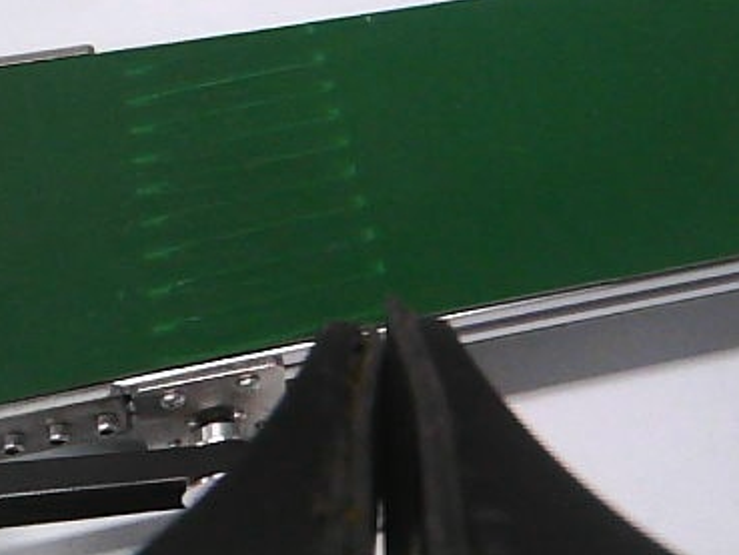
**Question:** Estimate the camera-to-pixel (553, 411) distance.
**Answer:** roughly 38.8 centimeters

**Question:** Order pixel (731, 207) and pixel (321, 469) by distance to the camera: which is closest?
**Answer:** pixel (321, 469)

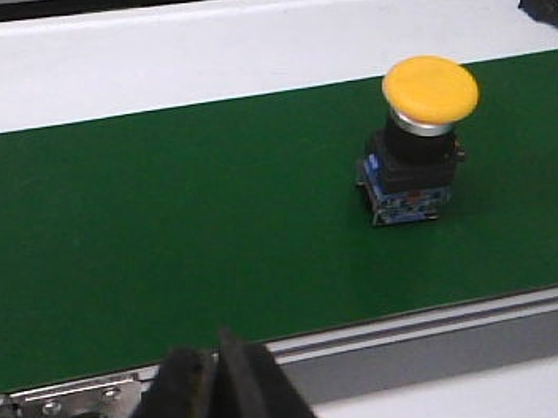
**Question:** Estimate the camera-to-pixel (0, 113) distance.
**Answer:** roughly 49.5 centimeters

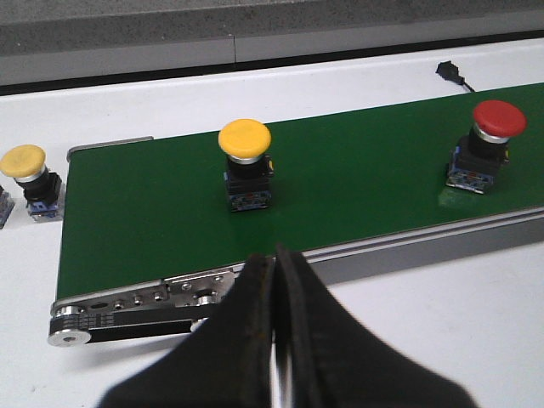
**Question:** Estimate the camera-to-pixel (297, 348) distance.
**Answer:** roughly 7.4 centimeters

